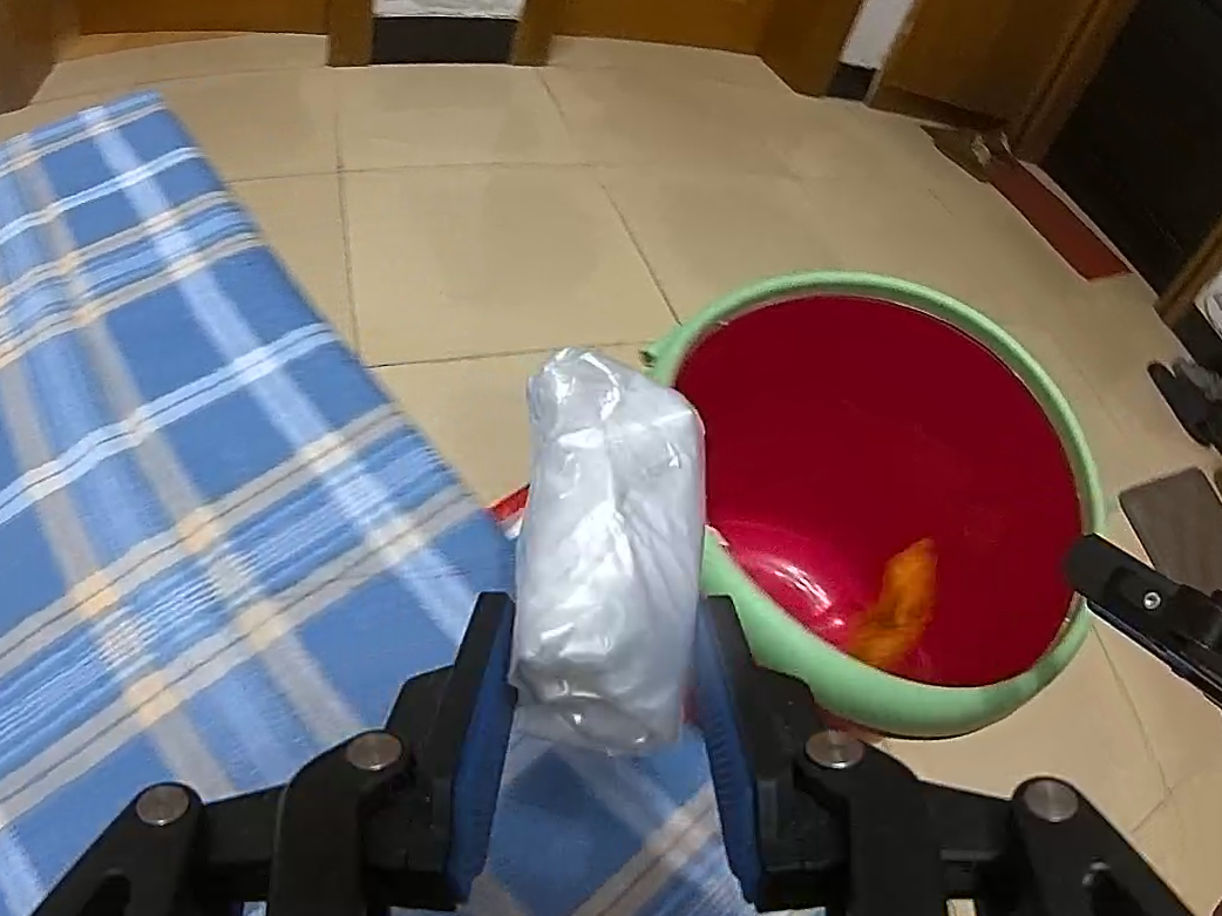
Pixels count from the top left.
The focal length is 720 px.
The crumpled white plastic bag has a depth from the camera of 11.5 cm.
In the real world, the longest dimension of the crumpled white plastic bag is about 7.2 cm.
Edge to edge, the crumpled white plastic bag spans 3.2 cm.
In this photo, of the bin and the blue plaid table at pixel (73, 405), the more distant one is the bin.
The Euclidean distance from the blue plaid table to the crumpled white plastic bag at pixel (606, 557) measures 20.4 cm.
